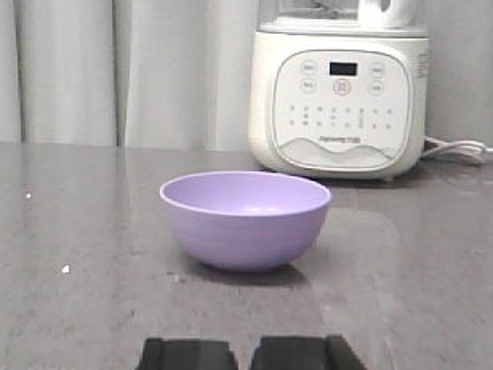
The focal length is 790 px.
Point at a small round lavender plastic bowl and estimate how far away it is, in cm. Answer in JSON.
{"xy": [240, 221], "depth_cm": 55.3}
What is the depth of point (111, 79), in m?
1.065
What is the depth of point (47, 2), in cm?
106.3
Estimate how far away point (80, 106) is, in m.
1.067
